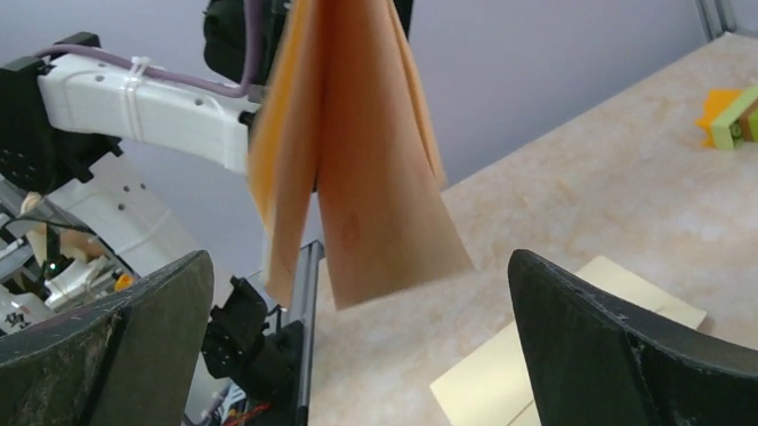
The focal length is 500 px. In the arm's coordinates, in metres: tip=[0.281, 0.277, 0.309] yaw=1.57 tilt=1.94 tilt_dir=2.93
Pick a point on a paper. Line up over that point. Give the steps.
Paper: pixel (483, 390)
Going straight down, the gripper lands: below the image
Gap right in the image ≈ -0.038 m
Gap up in the image ≈ 0.204 m
Image right, in the arm's axes = (cos(yaw), sin(yaw)) = (cos(1.57), sin(1.57)) = (0.001, 1.000)
Image up, in the arm's axes = (-sin(yaw), cos(yaw)) = (-1.000, 0.001)
Move = gap right × image right + gap up × image up = -0.038 × (0.001, 1.000) + 0.204 × (-1.000, 0.001) = (-0.204, -0.038) m
New position = tip + move = (0.281, 0.277) + (-0.204, -0.038) = (0.077, 0.239) m
Length of the move = √((-0.204)² + (-0.038)²) = 0.208 m
Lined up to begin with (within 0.02 m)? 0.208 ≥ 0.02, so no
